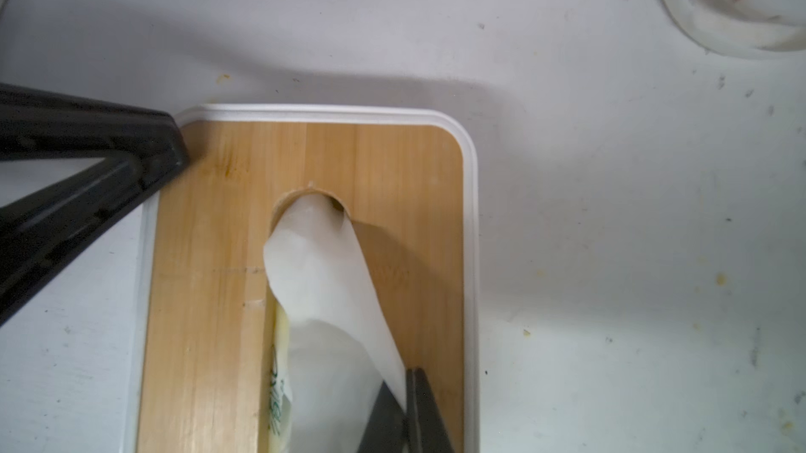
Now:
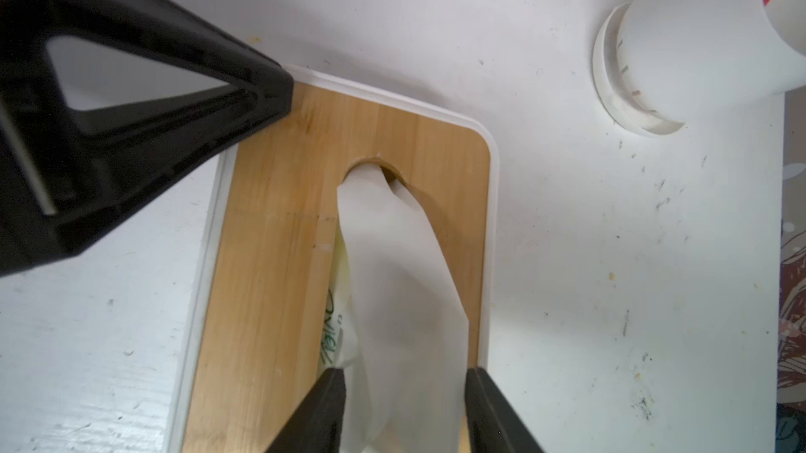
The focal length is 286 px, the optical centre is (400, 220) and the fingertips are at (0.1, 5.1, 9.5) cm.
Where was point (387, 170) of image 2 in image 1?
[332, 198]
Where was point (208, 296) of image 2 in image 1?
[141, 369]
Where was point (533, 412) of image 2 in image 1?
out of view
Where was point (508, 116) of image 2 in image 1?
[527, 85]
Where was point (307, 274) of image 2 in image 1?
[238, 336]
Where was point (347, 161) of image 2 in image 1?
[274, 200]
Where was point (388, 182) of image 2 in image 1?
[330, 213]
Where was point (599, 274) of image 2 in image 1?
[698, 278]
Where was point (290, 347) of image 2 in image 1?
[225, 420]
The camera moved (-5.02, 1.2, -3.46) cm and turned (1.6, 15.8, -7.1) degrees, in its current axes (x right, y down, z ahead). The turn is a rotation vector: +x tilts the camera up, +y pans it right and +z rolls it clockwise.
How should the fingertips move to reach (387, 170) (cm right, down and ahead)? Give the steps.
Same point in image 1: (332, 198)
Lens distortion: small
Corrected for the turn = (332, 198) rotated by (-1.6, -15.8, 7.1) degrees = (244, 190)
Shift in x = 244 − 387 = -143 px
Pixels from centre = 244 − 400 = -156 px
Depth = (focal length × move right − pixels from centre × move ahead) / shift = (286 × (-5.02) − (-156) × (-3.46)) / (-143) = (-1435.72 − 539.76) / (-143) = -1975.48 / (-143) = 13.8 cm
Right of the camera ≈ -0.7 cm
Down from the camera ≈ -2.2 cm
Offset = (right, down, depth) − fingertips = (-0.7, -2.2, 13.8) − (0.1, 5.1, 9.5) = (-0.8, -7.3, 4.3) cm
Between the fingers? no
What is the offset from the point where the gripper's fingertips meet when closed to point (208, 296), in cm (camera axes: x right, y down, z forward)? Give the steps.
Same point in image 1: (141, 369)
Lens distortion: small
Corrected for the turn = (141, 369) rotated by (-1.6, -15.8, 7.1) degrees = (-94, 390)
Shift in x = -94 − 208 = -302 px
Pixels from centre = -94 − 400 = -494 px
Depth = (focal length × move right − pixels from centre × move ahead) / shift = (286 × (-5.02) − (-494) × (-3.46)) / (-302) = (-1435.72 − 1709.24) / (-302) = -3144.96 / (-302) = 10.4 cm
Right of the camera ≈ -7.0 cm
Down from the camera ≈ 2.6 cm
Offset = (right, down, depth) − fingertips = (-7.0, 2.6, 10.4) − (0.1, 5.1, 9.5) = (-7.1, -2.5, 0.9) cm
Between the fingers? no
